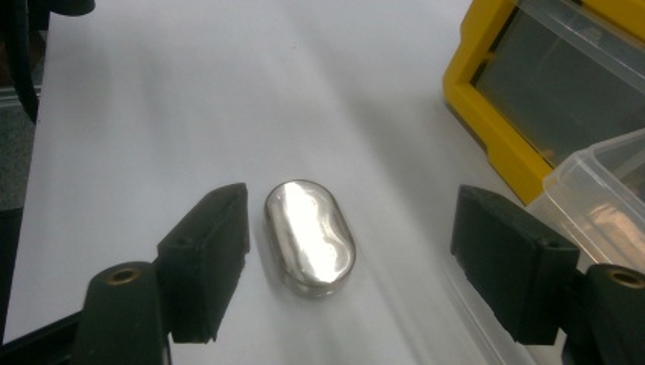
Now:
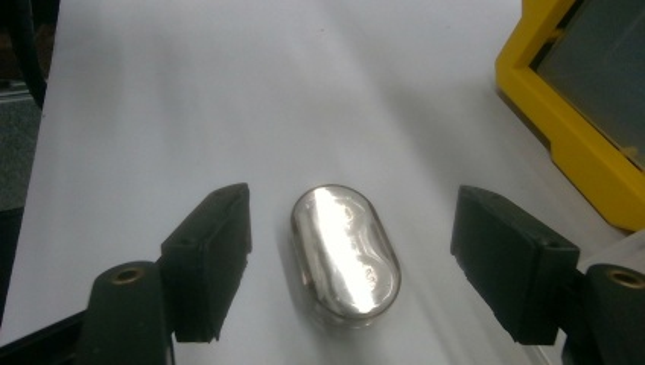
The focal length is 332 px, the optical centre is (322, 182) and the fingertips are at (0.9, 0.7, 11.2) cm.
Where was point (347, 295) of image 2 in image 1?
[310, 268]
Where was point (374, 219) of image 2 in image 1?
[335, 208]
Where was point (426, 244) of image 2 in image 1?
[381, 231]
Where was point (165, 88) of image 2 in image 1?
[151, 97]
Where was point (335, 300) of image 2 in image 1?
[300, 271]
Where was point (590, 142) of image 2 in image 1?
[516, 146]
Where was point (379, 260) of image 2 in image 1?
[338, 241]
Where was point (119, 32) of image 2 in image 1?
[107, 46]
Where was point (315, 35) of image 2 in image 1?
[288, 52]
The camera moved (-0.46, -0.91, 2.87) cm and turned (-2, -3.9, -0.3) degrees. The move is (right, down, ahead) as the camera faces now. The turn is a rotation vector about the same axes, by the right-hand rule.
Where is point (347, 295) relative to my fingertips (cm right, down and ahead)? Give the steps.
In image 1: (310, 268)
Lens distortion: small
Without the rotation = (310, 268) rotated by (2, 3.9, 0.3) degrees = (332, 256)
Shift in y = 256 - 295 = -39 px
Pixels from centre = 256 - 182 = 74 px
Depth = (focal length * move down - pixels from centre * move ahead) / shift = (332 * (-0.91) - 74 * 2.87) / (-39) = (-302.12 - 212.38) / (-39) = -514.5 / (-39) = 13.2 cm
Right of the camera = (x - centre x) * depth / focal length = (347 - 322) * 13.2 / 332 = 1.0 cm
Down from the camera = (y - centre y) * depth / focal length = (295 - 182) * 13.2 / 332 = 4.5 cm
From the fingertips = (right, down, depth) - fingertips = (1.0, 4.5, 13.2) - (0.9, 0.7, 11.2) = (0.1, 3.8, 2.0) cm
If I closed now, would that point be between the fingertips? no
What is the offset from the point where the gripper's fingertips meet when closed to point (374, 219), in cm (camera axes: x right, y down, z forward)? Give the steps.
In image 1: (335, 208)
Lens distortion: small
Without the rotation = (335, 208) rotated by (2, 3.9, 0.3) degrees = (358, 197)
Shift in y = 197 - 219 = -22 px
Pixels from centre = 197 - 182 = 15 px
Depth = (focal length * move down - pixels from centre * move ahead) / shift = (332 * (-0.91) - 15 * 2.87) / (-22) = (-302.12 - 43.05) / (-22) = -345.17 / (-22) = 15.7 cm
Right of the camera = (x - centre x) * depth / focal length = (374 - 322) * 15.7 / 332 = 2.5 cm
Down from the camera = (y - centre y) * depth / focal length = (219 - 182) * 15.7 / 332 = 1.7 cm
From the fingertips = (right, down, depth) - fingertips = (2.5, 1.7, 15.7) - (0.9, 0.7, 11.2) = (1.6, 1.0, 4.5) cm
If I closed now, would that point be between the fingertips? no
